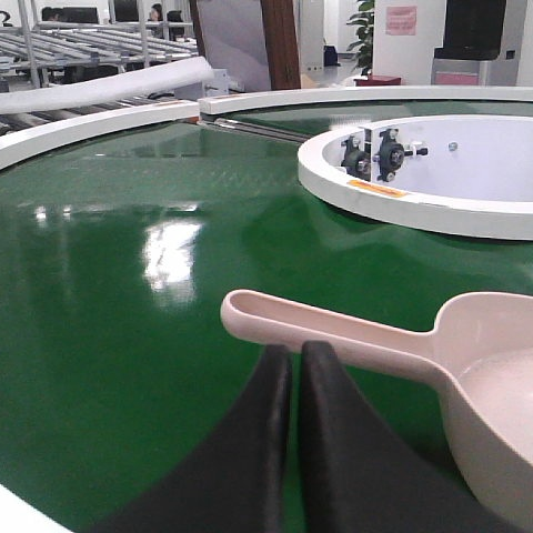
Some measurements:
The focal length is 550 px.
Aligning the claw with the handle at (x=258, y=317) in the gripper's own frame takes 0.016 m to the left and 0.071 m down.
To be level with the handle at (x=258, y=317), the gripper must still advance 0.154 m.
